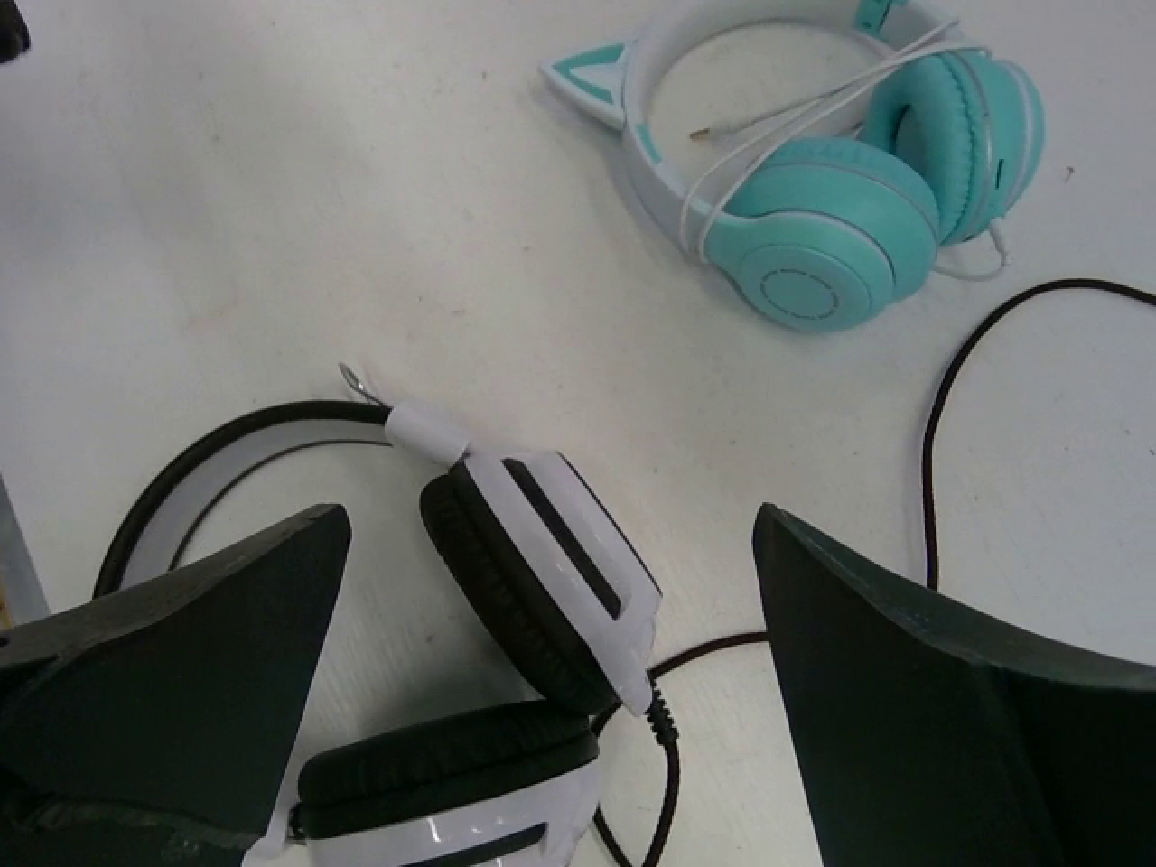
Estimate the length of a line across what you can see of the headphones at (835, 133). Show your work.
Actual span ~ 16.0 cm
Edge pixels: (650, 211), (1008, 62)
Span in the image = sqrt((1008 - 650)**2 + (211 - 62)**2) = 388 px
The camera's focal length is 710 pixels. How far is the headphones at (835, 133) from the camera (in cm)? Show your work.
Distance from the camera = focal length * actual span / span in the image = 710 * 16.0 / 388 = 29.3 cm
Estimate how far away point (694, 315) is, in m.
0.336
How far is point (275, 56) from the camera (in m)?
0.342
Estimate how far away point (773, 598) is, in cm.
13.8
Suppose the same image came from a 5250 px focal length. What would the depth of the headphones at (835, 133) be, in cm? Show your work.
Distance from the camera = focal length * actual span / span in the image = 5250 * 16.0 / 388 = 216.5 cm
